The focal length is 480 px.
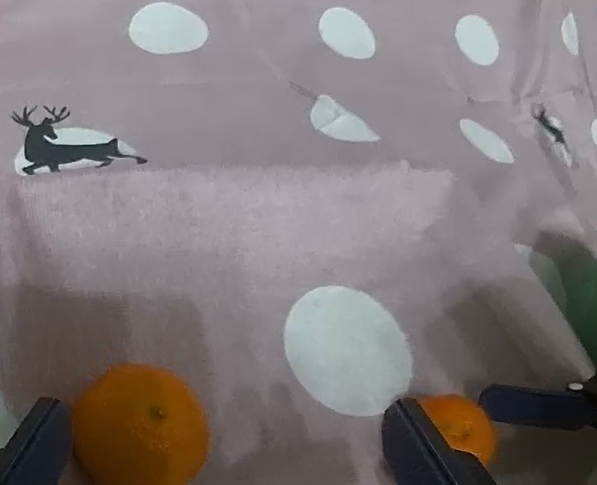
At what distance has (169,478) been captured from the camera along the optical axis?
13.0 centimetres

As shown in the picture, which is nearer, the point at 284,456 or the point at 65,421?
the point at 65,421

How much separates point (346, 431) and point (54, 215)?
0.158 m

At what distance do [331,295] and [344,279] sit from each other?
0.59 inches

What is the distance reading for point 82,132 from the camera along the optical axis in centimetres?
26.4

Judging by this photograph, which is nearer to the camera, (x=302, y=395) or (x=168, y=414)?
(x=168, y=414)

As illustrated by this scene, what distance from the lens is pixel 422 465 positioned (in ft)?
0.298

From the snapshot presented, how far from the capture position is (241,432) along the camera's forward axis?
179mm

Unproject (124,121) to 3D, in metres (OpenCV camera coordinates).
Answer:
(-0.109, -0.079, 0.283)

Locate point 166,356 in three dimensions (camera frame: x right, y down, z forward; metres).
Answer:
(-0.054, 0.047, 0.188)

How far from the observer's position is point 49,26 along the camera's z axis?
0.331m

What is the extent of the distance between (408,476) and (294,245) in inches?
6.40

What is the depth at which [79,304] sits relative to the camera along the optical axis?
0.176 meters

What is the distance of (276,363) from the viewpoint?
20.7cm

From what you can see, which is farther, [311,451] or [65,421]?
[311,451]

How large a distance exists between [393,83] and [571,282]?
0.260m

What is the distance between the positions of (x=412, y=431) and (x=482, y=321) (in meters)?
0.174

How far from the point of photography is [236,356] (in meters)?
0.202

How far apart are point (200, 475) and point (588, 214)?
1.700 feet

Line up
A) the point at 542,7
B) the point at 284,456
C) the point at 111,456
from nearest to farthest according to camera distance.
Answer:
the point at 111,456 < the point at 284,456 < the point at 542,7

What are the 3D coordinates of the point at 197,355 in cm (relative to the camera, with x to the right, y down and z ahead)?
(-4.2, 4.8, 19.5)

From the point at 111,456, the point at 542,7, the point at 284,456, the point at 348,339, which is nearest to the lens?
the point at 111,456

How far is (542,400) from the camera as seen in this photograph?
0.194 m
